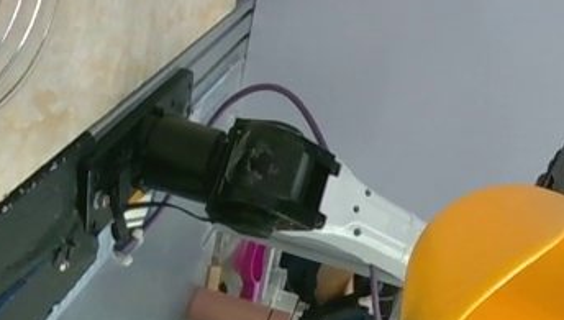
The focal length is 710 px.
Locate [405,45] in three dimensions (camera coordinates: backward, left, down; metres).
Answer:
(-0.828, -0.145, -0.132)

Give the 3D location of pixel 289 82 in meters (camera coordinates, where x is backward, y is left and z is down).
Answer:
(-0.893, -0.013, -0.092)

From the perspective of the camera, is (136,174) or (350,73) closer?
(136,174)

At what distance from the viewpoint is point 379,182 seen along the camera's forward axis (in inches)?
35.89

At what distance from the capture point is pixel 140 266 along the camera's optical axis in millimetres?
717

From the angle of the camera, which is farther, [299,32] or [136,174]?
[299,32]

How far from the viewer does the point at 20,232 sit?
0.457 metres

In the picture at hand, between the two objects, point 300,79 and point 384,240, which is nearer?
point 384,240

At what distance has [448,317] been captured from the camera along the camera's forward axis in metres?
0.114

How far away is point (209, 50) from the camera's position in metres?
0.745

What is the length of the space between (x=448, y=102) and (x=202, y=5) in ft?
1.034

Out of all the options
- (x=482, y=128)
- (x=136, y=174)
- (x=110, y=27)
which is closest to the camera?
(x=110, y=27)

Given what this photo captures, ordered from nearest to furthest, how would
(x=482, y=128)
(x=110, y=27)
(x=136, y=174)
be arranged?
(x=110, y=27), (x=136, y=174), (x=482, y=128)

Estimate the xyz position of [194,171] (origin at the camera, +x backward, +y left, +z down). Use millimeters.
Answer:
(-578, 66, 11)

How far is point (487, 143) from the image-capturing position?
84.9cm

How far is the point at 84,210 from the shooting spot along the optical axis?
1.752 feet

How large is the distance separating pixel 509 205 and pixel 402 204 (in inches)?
31.00

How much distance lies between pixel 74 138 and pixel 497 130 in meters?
0.517

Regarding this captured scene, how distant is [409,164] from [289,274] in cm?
35.0

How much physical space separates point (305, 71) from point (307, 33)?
0.151 ft

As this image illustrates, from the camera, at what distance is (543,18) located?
77.0cm

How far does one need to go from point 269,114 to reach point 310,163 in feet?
1.205

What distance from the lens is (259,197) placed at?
546 mm
